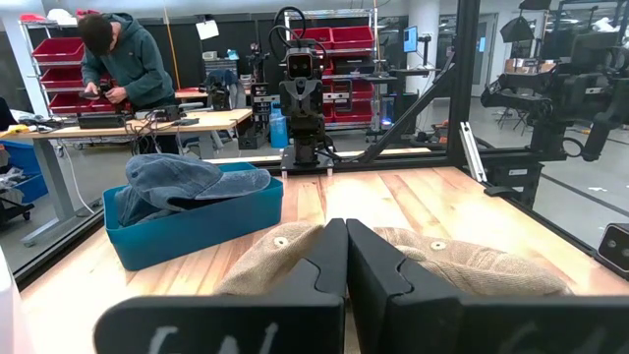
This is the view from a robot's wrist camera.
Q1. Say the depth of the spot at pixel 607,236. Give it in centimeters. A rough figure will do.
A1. roughly 39 centimeters

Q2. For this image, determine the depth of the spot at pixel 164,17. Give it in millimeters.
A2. roughly 4835 millimeters

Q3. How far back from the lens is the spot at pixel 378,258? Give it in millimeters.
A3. roughly 75 millimeters

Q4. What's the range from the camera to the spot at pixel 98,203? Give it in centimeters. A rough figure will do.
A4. roughly 287 centimeters

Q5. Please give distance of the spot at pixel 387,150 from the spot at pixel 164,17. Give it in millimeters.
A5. roughly 5291 millimeters

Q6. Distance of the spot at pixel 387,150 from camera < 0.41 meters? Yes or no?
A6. no

